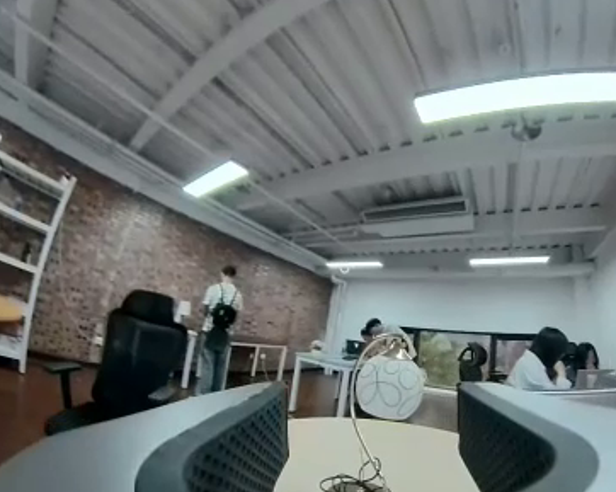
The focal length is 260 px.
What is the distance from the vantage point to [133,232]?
11.407ft

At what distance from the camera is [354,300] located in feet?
20.717

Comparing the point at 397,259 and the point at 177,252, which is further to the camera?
the point at 397,259

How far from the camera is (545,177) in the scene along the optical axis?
6.987 ft

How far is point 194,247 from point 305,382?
317.9 centimetres

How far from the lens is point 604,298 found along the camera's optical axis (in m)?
2.279

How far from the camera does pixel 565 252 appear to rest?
3350mm

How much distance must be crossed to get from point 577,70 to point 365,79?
1507 millimetres

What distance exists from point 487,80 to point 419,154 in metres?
1.326

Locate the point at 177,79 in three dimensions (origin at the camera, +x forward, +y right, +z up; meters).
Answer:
(2.203, -1.308, 1.559)

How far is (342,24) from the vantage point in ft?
4.750

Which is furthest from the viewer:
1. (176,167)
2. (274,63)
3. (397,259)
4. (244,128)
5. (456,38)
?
(397,259)

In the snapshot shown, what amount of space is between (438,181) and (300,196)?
1749 millimetres

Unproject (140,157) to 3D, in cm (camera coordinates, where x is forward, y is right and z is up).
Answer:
(308.7, -217.3, 110.5)

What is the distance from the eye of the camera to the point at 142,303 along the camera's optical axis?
1475 millimetres

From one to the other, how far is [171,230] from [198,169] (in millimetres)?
1007

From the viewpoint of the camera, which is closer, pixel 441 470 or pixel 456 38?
pixel 441 470

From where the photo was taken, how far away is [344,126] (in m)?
2.422

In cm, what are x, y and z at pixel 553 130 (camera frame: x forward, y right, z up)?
(145.4, 202.7, 104.9)

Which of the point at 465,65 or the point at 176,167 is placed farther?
the point at 176,167

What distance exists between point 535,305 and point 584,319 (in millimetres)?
1015

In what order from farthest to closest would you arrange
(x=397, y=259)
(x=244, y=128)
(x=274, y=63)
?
(x=397, y=259)
(x=244, y=128)
(x=274, y=63)

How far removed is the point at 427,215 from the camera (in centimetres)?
299.7
